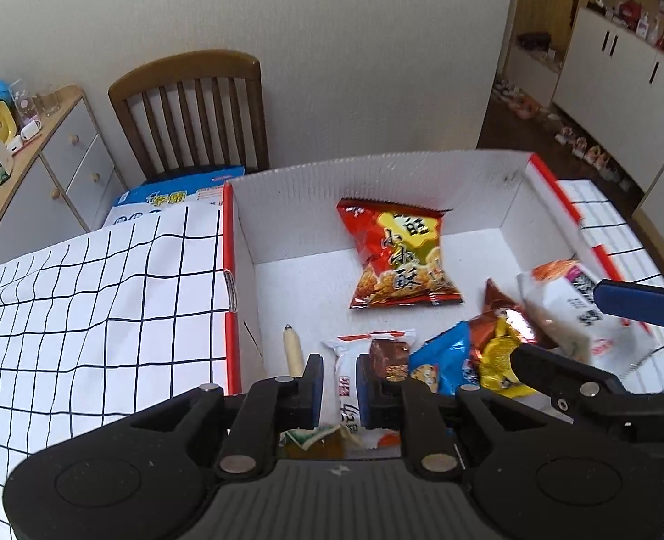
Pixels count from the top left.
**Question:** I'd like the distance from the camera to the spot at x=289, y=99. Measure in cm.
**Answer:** 91.2 cm

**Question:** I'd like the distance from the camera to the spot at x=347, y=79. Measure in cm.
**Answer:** 89.3 cm

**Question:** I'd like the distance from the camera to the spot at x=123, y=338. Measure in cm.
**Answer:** 28.2 cm

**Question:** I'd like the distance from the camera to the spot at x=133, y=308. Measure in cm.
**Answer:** 29.8 cm

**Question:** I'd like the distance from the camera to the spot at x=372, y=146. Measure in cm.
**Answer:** 110.7 cm

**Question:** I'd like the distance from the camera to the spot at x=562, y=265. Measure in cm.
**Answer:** 21.7 cm

